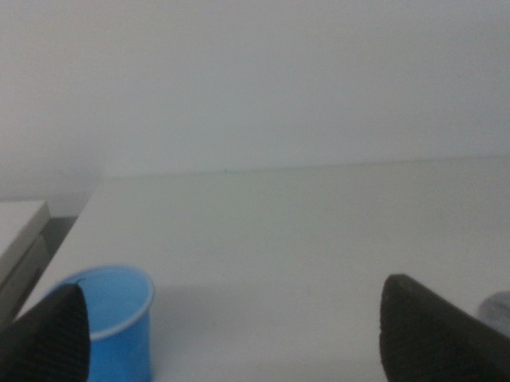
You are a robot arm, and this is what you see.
What's the sideways correction so the jaws line up with the cup?
It comes to 7.3cm left.
If the end effector travels 12cm straight along where it's pointed, does it stop short of the cup? (yes/no)
yes
